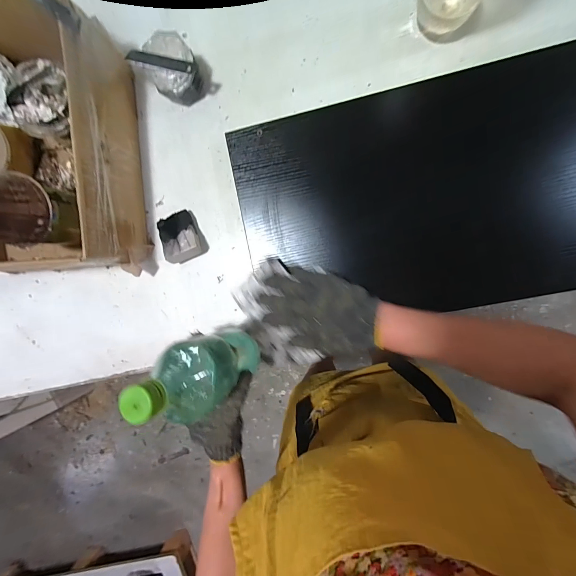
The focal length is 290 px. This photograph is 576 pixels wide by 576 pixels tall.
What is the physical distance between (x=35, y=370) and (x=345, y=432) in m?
0.55

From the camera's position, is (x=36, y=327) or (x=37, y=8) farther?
(x=36, y=327)

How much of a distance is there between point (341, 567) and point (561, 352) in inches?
10.01

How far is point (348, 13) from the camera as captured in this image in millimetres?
420

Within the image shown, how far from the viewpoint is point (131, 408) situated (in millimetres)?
228

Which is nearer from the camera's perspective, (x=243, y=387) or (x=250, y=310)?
(x=243, y=387)

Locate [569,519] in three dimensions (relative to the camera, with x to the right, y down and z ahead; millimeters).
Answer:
(148, 122, 154)

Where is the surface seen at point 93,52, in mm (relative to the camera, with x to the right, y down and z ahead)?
(-248, -300, 374)

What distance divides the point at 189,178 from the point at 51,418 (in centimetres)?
177.0

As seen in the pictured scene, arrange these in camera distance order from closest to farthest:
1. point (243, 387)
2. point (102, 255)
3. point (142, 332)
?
point (243, 387)
point (102, 255)
point (142, 332)

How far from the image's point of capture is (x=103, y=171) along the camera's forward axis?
381 millimetres

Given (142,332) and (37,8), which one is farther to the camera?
(142,332)

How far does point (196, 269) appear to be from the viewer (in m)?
0.47

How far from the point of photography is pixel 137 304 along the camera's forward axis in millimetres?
490

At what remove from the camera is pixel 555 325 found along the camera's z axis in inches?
47.26

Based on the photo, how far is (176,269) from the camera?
1.556 ft

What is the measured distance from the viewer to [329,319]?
1.201 feet

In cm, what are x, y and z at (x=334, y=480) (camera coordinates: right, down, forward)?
(3.5, 14.5, 22.2)

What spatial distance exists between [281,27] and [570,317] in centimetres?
148.2

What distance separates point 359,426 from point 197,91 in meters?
0.54

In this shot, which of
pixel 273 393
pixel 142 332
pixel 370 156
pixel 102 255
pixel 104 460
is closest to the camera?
pixel 102 255

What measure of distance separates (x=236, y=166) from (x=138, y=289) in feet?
0.84

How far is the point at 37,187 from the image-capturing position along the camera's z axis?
0.38 meters
